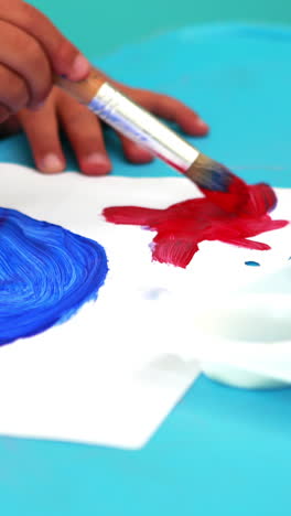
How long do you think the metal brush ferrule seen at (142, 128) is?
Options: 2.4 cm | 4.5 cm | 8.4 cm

4.5 cm

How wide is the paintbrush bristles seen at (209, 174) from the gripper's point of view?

1.1 cm.

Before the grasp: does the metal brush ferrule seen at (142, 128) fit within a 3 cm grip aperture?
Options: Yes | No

Yes

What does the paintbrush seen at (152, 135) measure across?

1.1 cm.

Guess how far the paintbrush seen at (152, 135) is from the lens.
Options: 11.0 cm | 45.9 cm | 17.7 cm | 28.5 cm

45.9 cm

